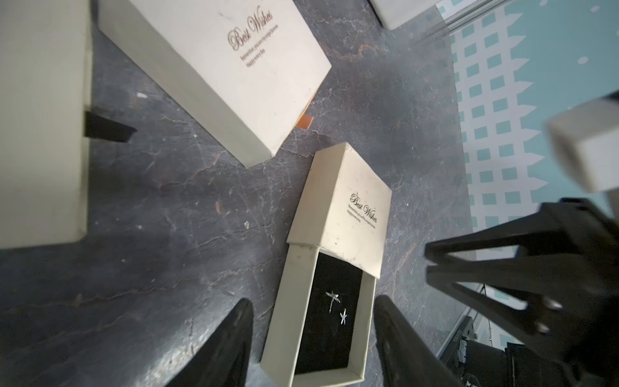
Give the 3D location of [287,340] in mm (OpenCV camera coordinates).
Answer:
(-15, 87, 132)

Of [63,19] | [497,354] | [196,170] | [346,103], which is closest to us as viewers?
[63,19]

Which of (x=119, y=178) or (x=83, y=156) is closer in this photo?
(x=83, y=156)

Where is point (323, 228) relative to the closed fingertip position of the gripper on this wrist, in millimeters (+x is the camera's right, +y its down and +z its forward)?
(8, -26, 47)

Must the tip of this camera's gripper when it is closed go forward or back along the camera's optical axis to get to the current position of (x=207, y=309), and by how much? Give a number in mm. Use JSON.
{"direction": "forward", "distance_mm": 25}

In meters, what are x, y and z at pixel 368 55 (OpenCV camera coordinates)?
(0.074, -0.161, 0.282)

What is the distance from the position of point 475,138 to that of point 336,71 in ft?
2.017

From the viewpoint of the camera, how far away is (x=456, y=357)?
361 mm

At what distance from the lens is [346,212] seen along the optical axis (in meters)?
0.158

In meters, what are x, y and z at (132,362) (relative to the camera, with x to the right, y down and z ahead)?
(-0.081, 0.074, 0.097)

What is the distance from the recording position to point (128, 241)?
0.100m

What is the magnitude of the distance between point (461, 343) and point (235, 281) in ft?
1.460

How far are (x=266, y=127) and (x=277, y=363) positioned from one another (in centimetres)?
13.1

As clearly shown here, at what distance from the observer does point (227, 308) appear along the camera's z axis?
12.8cm

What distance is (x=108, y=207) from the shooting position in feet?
0.317

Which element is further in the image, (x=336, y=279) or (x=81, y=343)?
(x=336, y=279)

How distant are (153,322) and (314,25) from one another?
0.815 feet

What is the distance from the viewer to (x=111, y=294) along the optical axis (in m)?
0.095

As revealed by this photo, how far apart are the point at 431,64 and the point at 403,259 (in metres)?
0.428

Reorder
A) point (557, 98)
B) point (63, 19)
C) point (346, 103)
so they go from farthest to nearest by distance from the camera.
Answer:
point (557, 98) → point (346, 103) → point (63, 19)

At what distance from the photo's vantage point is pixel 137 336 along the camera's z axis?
99 mm

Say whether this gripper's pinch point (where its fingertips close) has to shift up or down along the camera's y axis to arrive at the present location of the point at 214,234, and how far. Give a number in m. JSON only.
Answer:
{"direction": "up", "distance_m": 0.025}

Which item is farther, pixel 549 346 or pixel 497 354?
pixel 497 354

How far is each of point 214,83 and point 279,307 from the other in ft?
0.433

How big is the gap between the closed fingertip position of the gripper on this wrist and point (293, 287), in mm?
51

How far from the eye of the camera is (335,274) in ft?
0.585

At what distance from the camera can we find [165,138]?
0.377 feet
